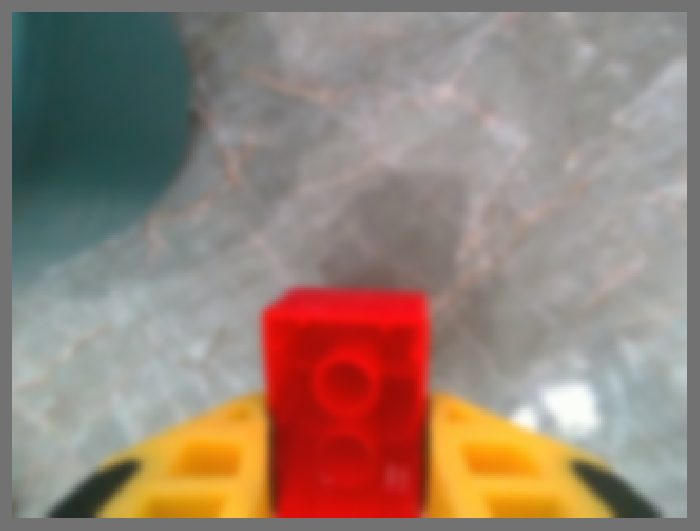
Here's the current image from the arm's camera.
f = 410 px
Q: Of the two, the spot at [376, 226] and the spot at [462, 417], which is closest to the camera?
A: The spot at [462, 417]
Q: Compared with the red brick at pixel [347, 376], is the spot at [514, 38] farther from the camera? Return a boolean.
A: True
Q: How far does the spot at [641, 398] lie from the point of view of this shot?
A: 108 millimetres
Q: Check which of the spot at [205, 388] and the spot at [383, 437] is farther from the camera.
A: The spot at [205, 388]
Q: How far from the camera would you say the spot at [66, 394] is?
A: 131 millimetres
